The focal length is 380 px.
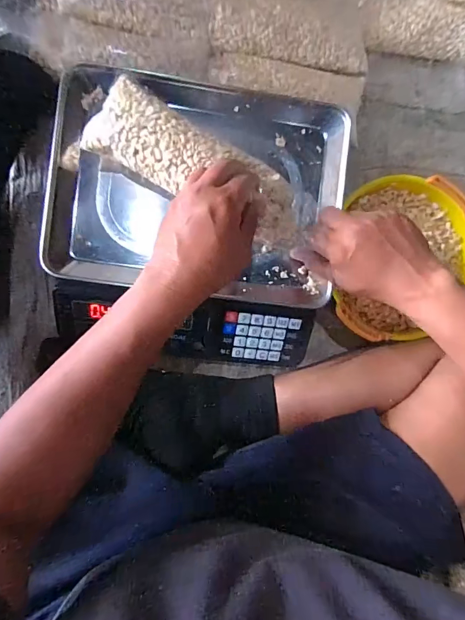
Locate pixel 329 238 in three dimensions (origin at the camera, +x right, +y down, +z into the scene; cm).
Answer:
(9.8, -7.2, 38.7)

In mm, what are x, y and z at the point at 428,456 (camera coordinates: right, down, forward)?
(220, 166, 427)

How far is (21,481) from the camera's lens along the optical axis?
0.270 m

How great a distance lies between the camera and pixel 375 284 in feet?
1.248

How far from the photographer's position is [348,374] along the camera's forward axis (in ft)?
1.597

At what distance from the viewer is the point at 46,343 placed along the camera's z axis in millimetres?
498

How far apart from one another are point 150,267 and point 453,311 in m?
0.281

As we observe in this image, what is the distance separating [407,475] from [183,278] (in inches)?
12.56

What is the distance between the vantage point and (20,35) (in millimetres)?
484

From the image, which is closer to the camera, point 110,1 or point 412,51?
point 110,1

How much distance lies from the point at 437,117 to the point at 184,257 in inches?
20.16

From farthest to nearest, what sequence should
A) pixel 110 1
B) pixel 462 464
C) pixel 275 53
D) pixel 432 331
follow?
pixel 275 53, pixel 110 1, pixel 462 464, pixel 432 331

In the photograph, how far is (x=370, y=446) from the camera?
42.2 centimetres

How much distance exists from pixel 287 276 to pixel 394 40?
0.402m

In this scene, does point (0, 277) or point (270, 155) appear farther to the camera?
point (0, 277)

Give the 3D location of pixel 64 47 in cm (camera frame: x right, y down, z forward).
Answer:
(-20.7, -32.4, 47.7)

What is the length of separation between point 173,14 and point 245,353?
44.8 centimetres

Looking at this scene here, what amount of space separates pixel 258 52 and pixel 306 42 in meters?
0.068

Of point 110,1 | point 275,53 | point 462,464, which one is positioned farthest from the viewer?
point 275,53

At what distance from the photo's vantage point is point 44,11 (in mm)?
496

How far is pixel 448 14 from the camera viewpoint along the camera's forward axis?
544 mm

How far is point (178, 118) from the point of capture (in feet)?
1.293

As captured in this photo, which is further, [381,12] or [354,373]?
[381,12]
